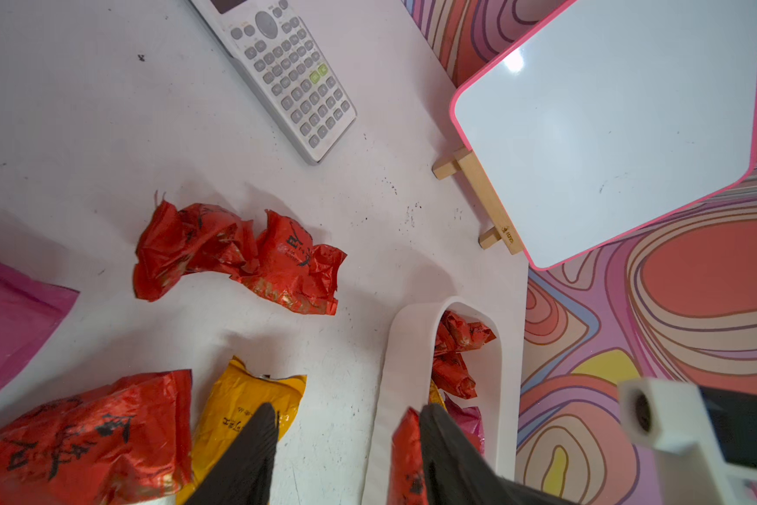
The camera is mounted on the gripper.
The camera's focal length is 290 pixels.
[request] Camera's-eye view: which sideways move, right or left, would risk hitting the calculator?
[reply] left
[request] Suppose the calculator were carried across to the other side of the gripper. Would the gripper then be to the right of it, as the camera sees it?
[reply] no
